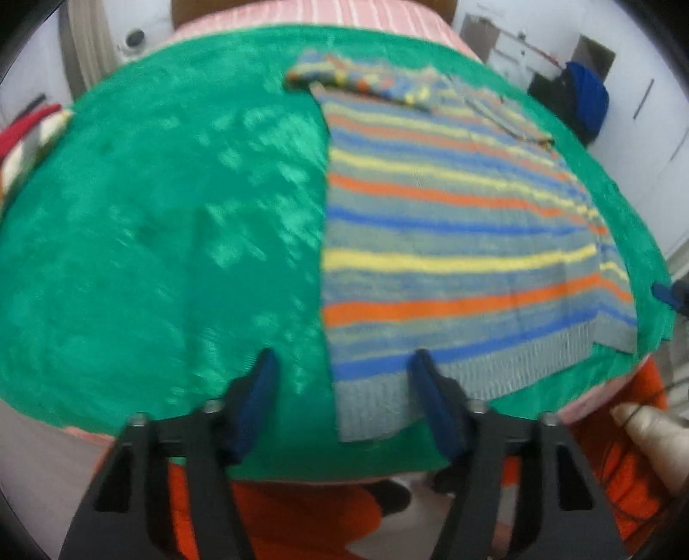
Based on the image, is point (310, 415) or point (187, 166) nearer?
point (310, 415)

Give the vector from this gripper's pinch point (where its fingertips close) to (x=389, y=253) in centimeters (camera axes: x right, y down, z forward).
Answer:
(2.6, -5.0, 0.7)

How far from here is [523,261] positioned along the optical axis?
14.2 cm

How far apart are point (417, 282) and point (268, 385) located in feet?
0.28

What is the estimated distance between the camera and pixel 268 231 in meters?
0.14

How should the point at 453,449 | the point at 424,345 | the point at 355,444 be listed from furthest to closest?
the point at 424,345
the point at 355,444
the point at 453,449

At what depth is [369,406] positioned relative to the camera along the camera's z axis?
0.10m

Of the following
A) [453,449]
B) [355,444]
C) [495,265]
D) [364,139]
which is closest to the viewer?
[453,449]

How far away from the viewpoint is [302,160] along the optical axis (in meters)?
0.17

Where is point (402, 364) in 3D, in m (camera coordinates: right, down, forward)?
(0.028, 0.037, 0.114)

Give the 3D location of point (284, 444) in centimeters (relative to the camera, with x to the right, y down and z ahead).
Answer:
(-2.3, 6.8, 9.5)

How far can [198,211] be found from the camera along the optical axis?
140 millimetres

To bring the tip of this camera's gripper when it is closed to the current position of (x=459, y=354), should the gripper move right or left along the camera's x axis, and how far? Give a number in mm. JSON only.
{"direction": "right", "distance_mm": 59}

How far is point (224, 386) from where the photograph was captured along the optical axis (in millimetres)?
100

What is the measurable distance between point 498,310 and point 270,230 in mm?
134

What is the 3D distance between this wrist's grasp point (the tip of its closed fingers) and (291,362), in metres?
0.03

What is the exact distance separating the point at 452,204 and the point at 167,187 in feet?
0.64

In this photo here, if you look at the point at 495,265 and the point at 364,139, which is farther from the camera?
the point at 364,139

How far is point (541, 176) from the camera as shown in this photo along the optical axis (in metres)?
0.20

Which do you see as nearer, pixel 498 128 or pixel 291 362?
pixel 291 362

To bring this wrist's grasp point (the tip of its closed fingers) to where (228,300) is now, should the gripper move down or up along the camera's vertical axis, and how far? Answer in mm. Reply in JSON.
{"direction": "up", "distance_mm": 26}

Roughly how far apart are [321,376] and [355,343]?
0.069ft

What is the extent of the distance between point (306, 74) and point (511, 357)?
32.2cm

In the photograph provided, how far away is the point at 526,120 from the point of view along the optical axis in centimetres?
28.8

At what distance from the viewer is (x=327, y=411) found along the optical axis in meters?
0.10

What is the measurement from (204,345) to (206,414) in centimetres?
4.4

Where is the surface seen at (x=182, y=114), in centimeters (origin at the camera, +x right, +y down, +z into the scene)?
(-16.5, -17.5, 19.8)
